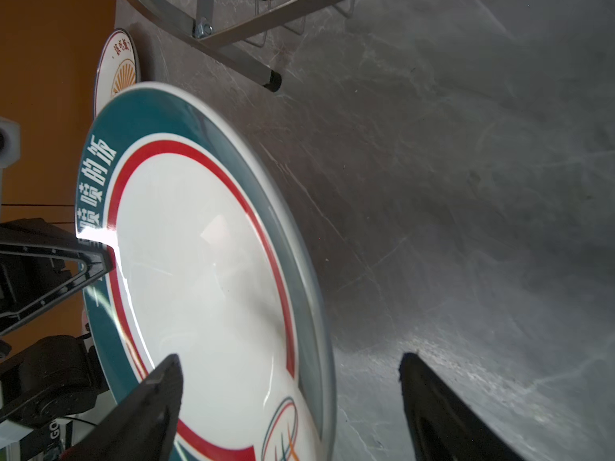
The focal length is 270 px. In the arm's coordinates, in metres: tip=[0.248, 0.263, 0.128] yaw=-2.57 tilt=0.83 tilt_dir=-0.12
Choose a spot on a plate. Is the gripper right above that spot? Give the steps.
Plate: pixel (210, 293)
Going straight down, the gripper lands at: (293, 364)
Offset right in the image ≈ -0.067 m
Offset up in the image ≈ 0.011 m
Image right, in the arm's axes = (cos(yaw), sin(yaw)) = (cos(-2.57), sin(-2.57)) = (-0.841, -0.541)
Image up, in the arm's axes = (-sin(yaw), cos(yaw)) = (0.541, -0.841)
Move = offset right × image right + offset up × image up = -0.067 × (-0.841, -0.541) + 0.011 × (0.541, -0.841) = (0.062, 0.027) m
Goal = tip + move = (0.248, 0.263) + (0.062, 0.027) = (0.310, 0.290) m
Distance to move = √(0.062² + 0.027²) = 0.068 m
Lined up (within 0.02 m)? 0.068 ≥ 0.02, so no
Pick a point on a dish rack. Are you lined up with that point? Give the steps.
Dish rack: pixel (258, 72)
Going straight down, the gripper lands at: (293, 364)
Offset right in the image ≈ -0.102 m
Offset up in the image ≈ 0.165 m
Image right, in the arm's axes = (cos(yaw), sin(yaw)) = (cos(-2.57), sin(-2.57)) = (-0.841, -0.541)
Image up, in the arm's axes = (-sin(yaw), cos(yaw)) = (0.541, -0.841)
Move = offset right × image right + offset up × image up = -0.102 × (-0.841, -0.541) + 0.165 × (0.541, -0.841) = (0.175, -0.084) m
Goal = tip + move = (0.248, 0.263) + (0.175, -0.084) = (0.423, 0.179) m
Distance to move = √(0.175² + (-0.084)²) = 0.194 m
Lined up (within 0.02 m)? 0.194 ≥ 0.02, so no
